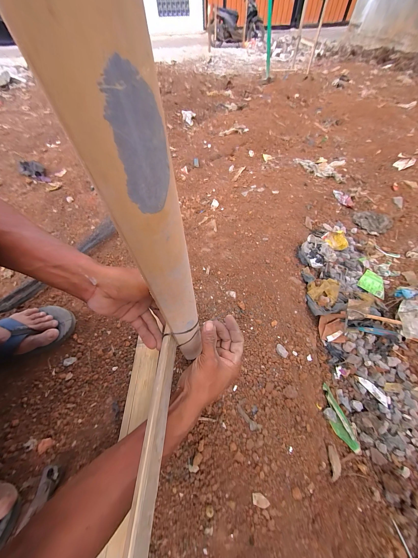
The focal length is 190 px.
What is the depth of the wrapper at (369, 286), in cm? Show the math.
Edge pixels: (358, 280), (384, 297)
Actual size ≈ 9.2 cm
Apparent size = √((384 − 358)² + (297 − 280)²) = 31 px
Distance from the camera = focal length × actual size / apparent size = 190 × 9.2 / 31 = 56.4 cm
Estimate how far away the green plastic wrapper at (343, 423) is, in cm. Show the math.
Edge pixels: (322, 388), (360, 453)
Actual size ≈ 15.6 cm
Apparent size = √((360 − 322)² + (453 − 388)²) = 75 px
Distance from the camera = focal length × actual size / apparent size = 190 × 15.6 / 75 = 39.5 cm
